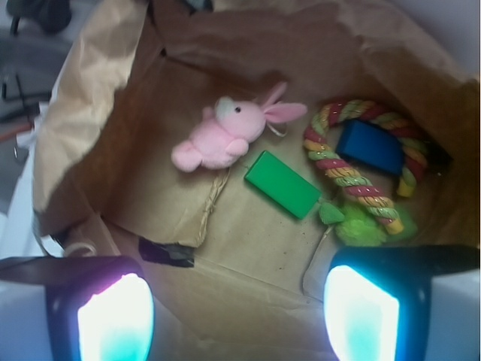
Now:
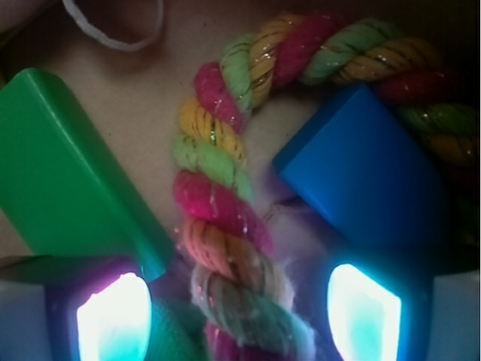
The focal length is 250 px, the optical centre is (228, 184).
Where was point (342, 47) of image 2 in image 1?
[346, 111]
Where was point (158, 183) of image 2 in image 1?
[302, 172]
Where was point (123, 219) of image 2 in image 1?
[304, 182]
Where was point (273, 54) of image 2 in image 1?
[327, 119]
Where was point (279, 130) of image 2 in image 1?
[334, 139]
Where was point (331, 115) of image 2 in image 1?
[350, 130]
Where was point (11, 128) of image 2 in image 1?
[265, 168]
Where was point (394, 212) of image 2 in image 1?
[381, 148]
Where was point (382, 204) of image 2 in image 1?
[376, 148]
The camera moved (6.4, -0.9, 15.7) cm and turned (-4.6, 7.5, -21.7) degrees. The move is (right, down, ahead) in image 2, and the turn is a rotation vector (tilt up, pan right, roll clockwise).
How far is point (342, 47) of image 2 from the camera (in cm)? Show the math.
Match in image 1: (346, 111)
Lens distortion: too large to triangulate
Estimated depth ≈ 5.6 cm
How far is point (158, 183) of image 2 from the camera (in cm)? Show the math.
Match in image 1: (302, 172)
Lens distortion: small
Corrected for the turn = (302, 172) rotated by (4.6, -7.5, 21.7) degrees = (271, 174)
Shift in x = 271 - 158 = 113 px
Pixels from centre = 271 - 228 = 43 px
Depth = (focal length × move right - pixels from centre × move ahead) / shift = (250 × 6.4 - 43 × 15.7) / 113 = (1600 - 675.1) / 113 = 924.9 / 113 = 8.2 cm
